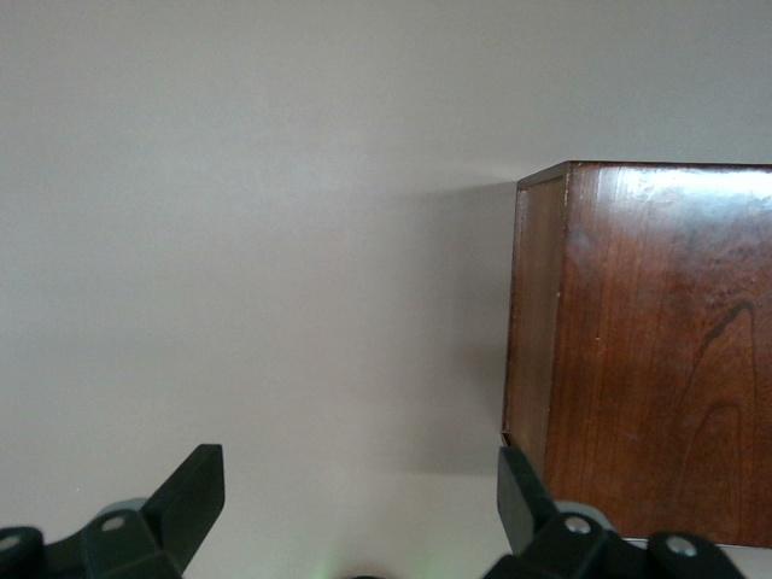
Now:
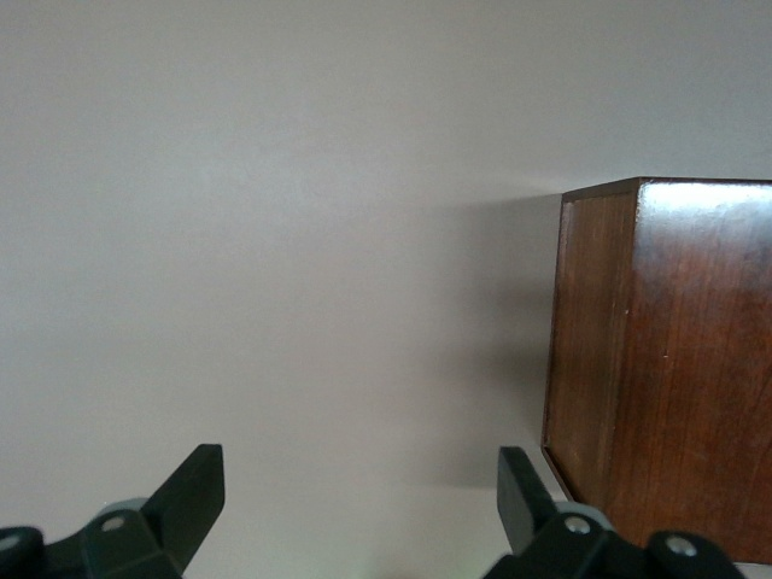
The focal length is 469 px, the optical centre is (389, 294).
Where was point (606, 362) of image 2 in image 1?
[545, 346]
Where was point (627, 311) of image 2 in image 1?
[559, 295]
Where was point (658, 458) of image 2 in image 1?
[593, 440]
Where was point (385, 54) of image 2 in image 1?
[340, 45]
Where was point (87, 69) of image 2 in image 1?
[49, 63]
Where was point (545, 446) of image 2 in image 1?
[504, 433]
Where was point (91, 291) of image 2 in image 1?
[60, 282]
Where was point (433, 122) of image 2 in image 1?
[389, 112]
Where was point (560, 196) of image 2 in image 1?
[515, 183]
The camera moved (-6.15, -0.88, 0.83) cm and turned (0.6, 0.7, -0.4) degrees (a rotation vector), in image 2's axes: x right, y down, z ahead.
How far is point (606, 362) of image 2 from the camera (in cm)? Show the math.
Match in image 1: (545, 346)
Lens distortion: small
Corrected for the turn = (545, 346) rotated by (-0.6, -0.7, 0.4) degrees = (538, 352)
Shift in x = 538 - 606 = -68 px
Pixels from centre = 538 - 389 = 149 px
Depth = (focal length * move right - pixels from centre * move ahead) / shift = (469 * (-6.15) - 149 * 0.83) / (-68) = (-2884.35 - 123.67) / (-68) = -3008.02 / (-68) = 44.2 cm
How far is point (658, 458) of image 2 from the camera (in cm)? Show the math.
Match in image 1: (593, 440)
Lens distortion: small
Corrected for the turn = (593, 440) rotated by (-0.6, -0.7, 0.4) degrees = (586, 446)
Shift in x = 586 - 658 = -72 px
Pixels from centre = 586 - 389 = 197 px
Depth = (focal length * move right - pixels from centre * move ahead) / shift = (469 * (-6.15) - 197 * 0.83) / (-72) = (-2884.35 - 163.51) / (-72) = -3047.86 / (-72) = 42.3 cm
